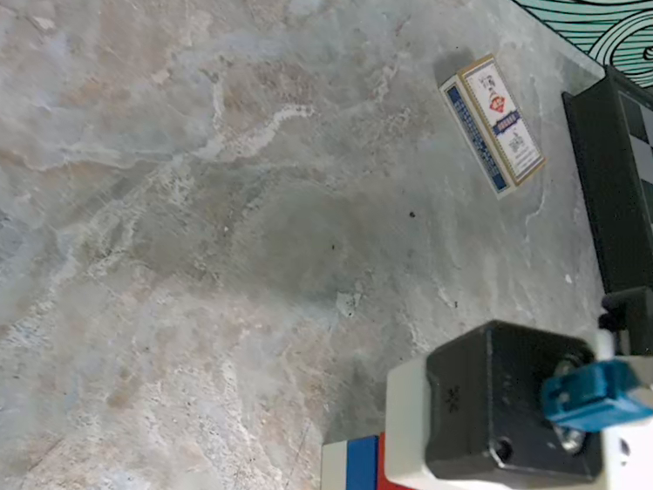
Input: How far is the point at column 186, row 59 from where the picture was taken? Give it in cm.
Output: ~32.2 cm.
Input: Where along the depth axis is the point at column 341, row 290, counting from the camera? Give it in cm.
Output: ~32.9 cm.
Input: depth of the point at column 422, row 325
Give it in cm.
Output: ~35.9 cm.
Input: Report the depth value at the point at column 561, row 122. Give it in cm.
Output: ~58.9 cm.
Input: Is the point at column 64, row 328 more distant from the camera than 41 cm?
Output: No.
